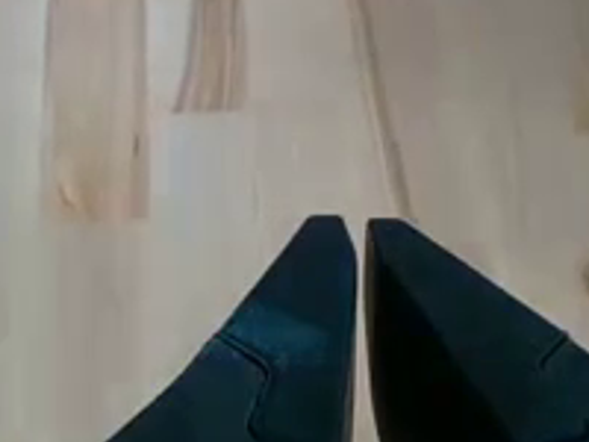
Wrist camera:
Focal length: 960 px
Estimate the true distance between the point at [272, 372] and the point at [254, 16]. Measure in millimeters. 366 mm
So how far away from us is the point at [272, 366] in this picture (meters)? 0.072 m
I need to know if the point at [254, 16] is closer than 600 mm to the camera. Yep
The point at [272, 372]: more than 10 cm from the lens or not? Nope
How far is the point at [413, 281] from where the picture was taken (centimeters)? 8.8 cm
